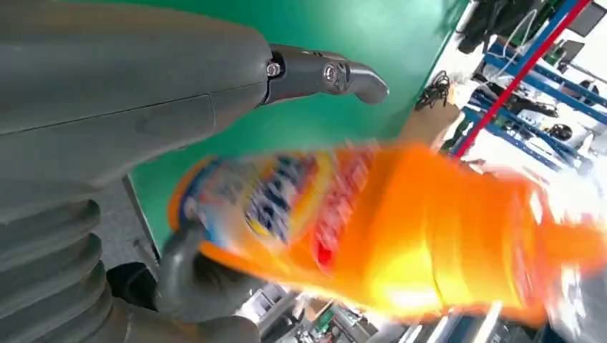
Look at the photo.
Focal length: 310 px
So how far is the spot at pixel (275, 34) from the spot at pixel (341, 136)?
a) 63.0 inches b) 28.9 inches c) 13.3 inches
c)

How far away from the viewer does the spot at pixel (143, 194) sit?
a) 7.3 inches b) 12.7 inches
b)

Tell me how far into the scene the spot at pixel (269, 32) sits, measured from the camera.
a) 1.4 inches b) 2.9 inches c) 12.8 inches d) 6.1 inches
c)

What distance separates the spot at pixel (275, 34) from the camera?
a) 26.2 inches b) 13.1 inches
b)

